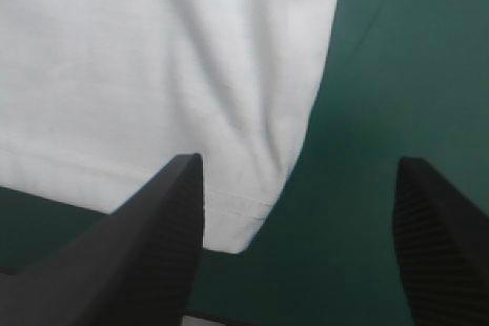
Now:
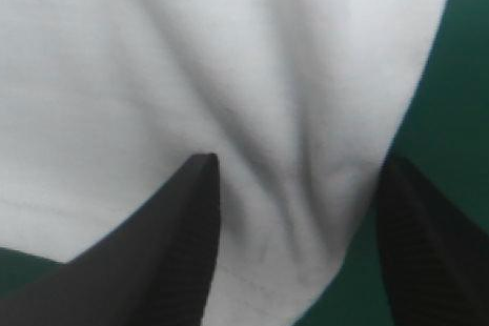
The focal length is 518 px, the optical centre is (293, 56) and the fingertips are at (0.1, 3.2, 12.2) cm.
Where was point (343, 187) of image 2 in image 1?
[286, 126]
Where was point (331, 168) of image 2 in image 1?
[281, 115]
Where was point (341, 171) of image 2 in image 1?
[286, 117]
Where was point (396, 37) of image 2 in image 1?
[312, 44]
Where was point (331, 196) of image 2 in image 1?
[280, 132]
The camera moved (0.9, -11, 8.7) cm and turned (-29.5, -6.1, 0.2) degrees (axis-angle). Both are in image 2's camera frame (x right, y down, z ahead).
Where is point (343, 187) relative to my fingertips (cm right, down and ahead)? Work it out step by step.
Same point in image 1: (286, 126)
Lens distortion: small
Corrected for the turn = (286, 126) rotated by (29.5, 6.1, -0.2) degrees = (344, -152)
Disparity in y = -152 − 187 = -339 px
Pixels from centre = -152 − 56 = -208 px
Depth = (focal length × move down − pixels from centre × move ahead) ÷ disparity = (518 × (-11) − (-208) × 8.7) ÷ (-339) = (-5698 − (-1809.6)) ÷ (-339) = -3888.4 ÷ (-339) = 11.5 cm
Right of the camera = (x − centre x) × depth ÷ focal length = (343 − 293) × 11.5 ÷ 518 = 1.1 cm
Down from the camera = (y − centre y) × depth ÷ focal length = (187 − 56) × 11.5 ÷ 518 = 2.9 cm
Offset = (right, down, depth) − fingertips = (1.1, 2.9, 11.5) − (0.1, 3.2, 12.2) = (1.0, -0.3, -0.7) cm
Between the fingers? yes
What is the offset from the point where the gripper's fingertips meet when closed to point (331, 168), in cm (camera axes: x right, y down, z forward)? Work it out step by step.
Same point in image 1: (281, 115)
Lens distortion: small
Corrected for the turn = (281, 115) rotated by (29.5, 6.1, -0.2) degrees = (339, -165)
Disparity in y = -165 − 168 = -333 px
Pixels from centre = -165 − 56 = -221 px
Depth = (focal length × move down − pixels from centre × move ahead) ÷ disparity = (518 × (-11) − (-221) × 8.7) ÷ (-333) = (-5698 − (-1922.7)) ÷ (-333) = -3775.3 ÷ (-333) = 11.3 cm
Right of the camera = (x − centre x) × depth ÷ focal length = (331 − 293) × 11.3 ÷ 518 = 0.8 cm
Down from the camera = (y − centre y) × depth ÷ focal length = (168 − 56) × 11.3 ÷ 518 = 2.4 cm
Offset = (right, down, depth) − fingertips = (0.8, 2.4, 11.3) − (0.1, 3.2, 12.2) = (0.7, -0.8, -0.9) cm
Between the fingers? maybe
